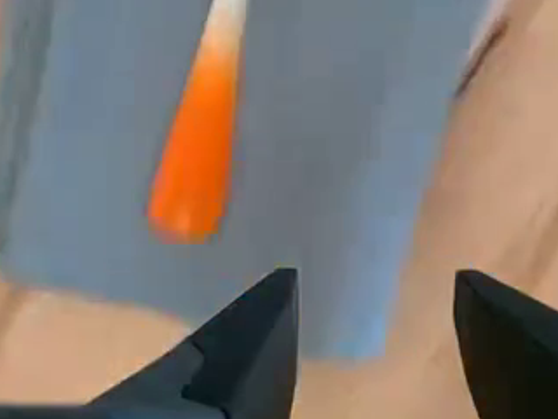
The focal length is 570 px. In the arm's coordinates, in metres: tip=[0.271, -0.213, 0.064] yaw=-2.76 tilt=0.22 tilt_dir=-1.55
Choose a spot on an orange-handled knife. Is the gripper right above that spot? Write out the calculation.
Orange-handled knife: pixel (196, 168)
Spot straight below the gripper: (351, 233)
Error right in the picture ≈ -0.045 m
Error up in the picture ≈ 0.021 m
Picture right, in the arm's axes = (cos(yaw), sin(yaw)) = (cos(-2.76), sin(-2.76)) = (-0.928, -0.372)
Picture up, in the arm's axes = (-sin(yaw), cos(yaw)) = (0.372, -0.928)
Move = error right × picture right + error up × picture up = -0.045 × (-0.928, -0.372) + 0.021 × (0.372, -0.928) = (0.050, -0.003) m
Goal = tip + move = (0.271, -0.213) + (0.050, -0.003) = (0.321, -0.216) m
Distance to move = √(0.050² + (-0.003)²) = 0.050 m
Lined up (within 0.02 m)? 0.050 ≥ 0.02, so no
